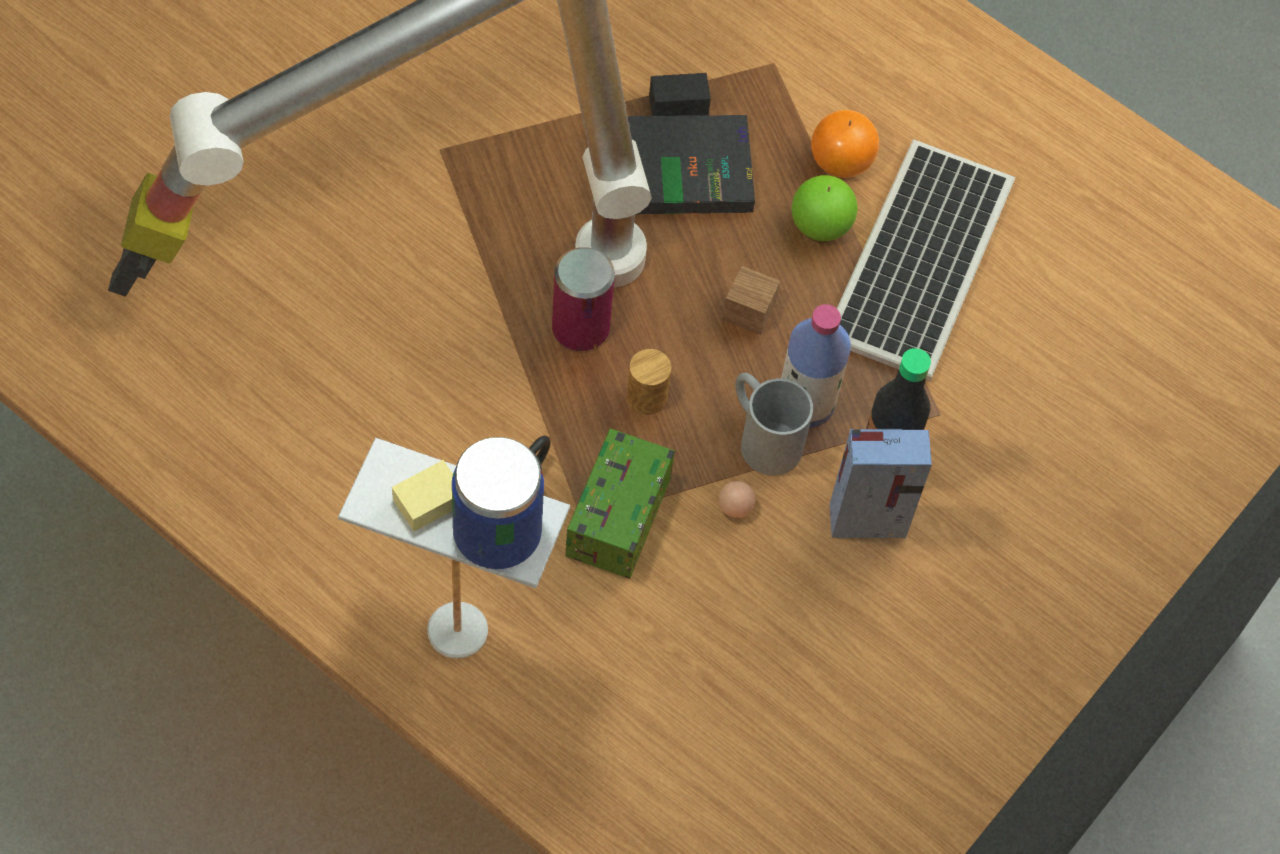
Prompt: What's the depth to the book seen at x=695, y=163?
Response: 2.80 metres

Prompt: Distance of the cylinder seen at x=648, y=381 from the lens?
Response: 2.60 metres

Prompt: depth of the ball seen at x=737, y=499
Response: 2.58 metres

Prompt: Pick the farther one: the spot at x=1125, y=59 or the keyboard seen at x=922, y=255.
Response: The spot at x=1125, y=59

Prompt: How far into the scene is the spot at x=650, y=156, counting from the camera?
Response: 2.80 metres

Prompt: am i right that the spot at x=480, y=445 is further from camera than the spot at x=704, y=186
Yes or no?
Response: No

